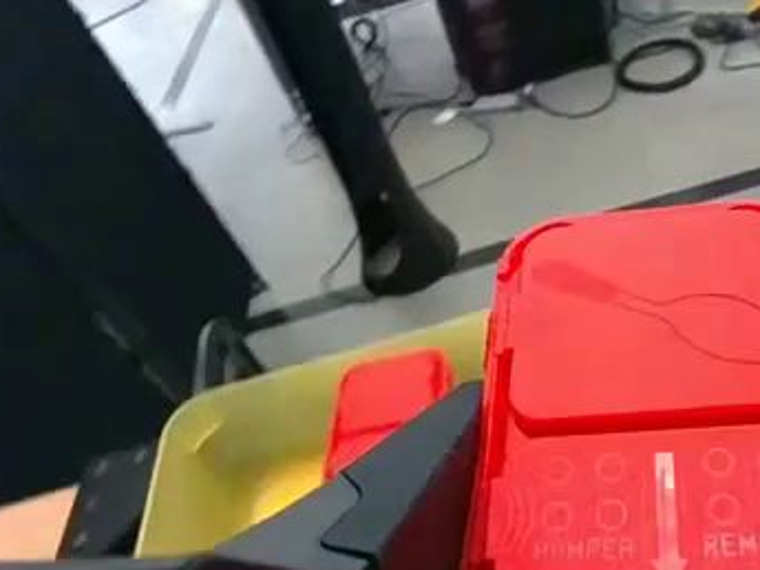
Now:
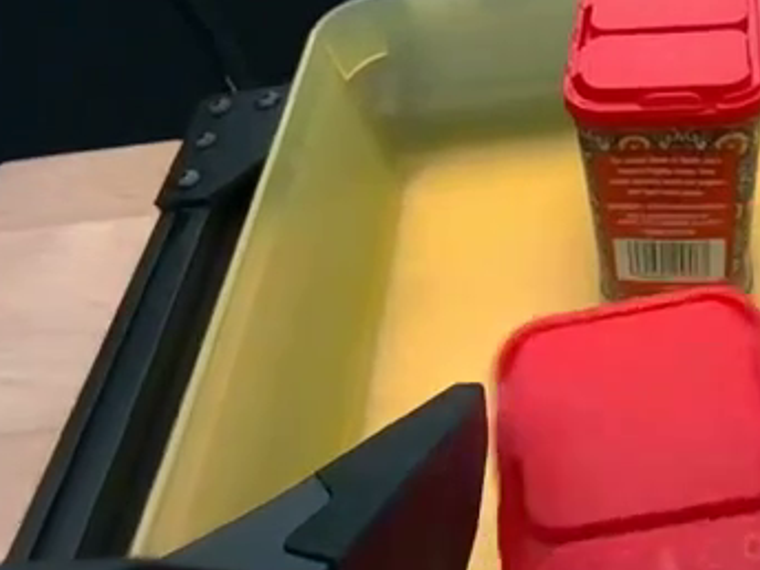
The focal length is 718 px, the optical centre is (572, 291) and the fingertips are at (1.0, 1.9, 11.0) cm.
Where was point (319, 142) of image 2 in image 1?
[178, 500]
